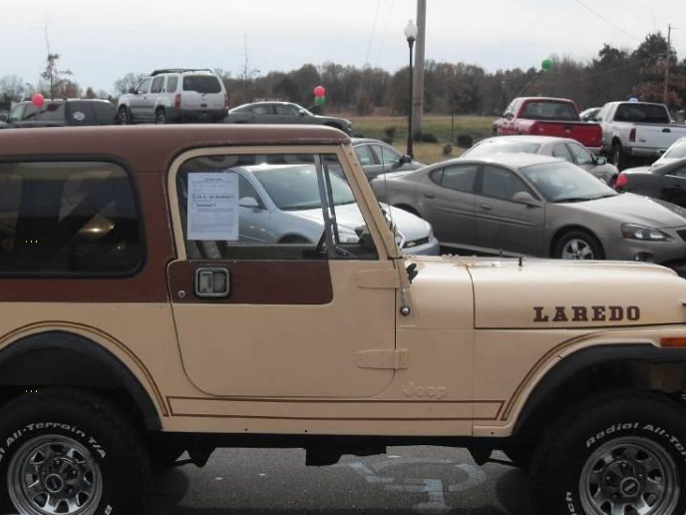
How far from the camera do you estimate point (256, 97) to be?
35.9 m

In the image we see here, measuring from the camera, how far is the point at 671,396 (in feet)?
15.6

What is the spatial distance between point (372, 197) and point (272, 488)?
205cm

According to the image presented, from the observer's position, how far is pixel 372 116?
132 feet

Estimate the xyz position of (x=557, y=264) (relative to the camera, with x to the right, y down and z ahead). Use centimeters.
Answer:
(115, 4, 510)

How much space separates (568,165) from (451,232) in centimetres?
199

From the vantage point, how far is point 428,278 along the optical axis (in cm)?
464

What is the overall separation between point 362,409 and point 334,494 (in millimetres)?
1239

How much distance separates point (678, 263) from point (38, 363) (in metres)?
9.57

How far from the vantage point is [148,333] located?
14.6 ft

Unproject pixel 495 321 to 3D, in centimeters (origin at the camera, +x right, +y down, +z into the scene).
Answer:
(71, 30, 446)

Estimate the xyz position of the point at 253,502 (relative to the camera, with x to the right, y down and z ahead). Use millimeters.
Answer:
(-509, 1394, 5365)

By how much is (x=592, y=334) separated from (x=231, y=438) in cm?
179

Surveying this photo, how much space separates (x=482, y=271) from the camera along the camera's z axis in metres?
4.89

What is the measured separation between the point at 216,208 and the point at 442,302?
1156 mm

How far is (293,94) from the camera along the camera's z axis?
31.8 metres

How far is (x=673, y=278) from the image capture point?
4798 millimetres

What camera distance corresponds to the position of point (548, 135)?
974 inches
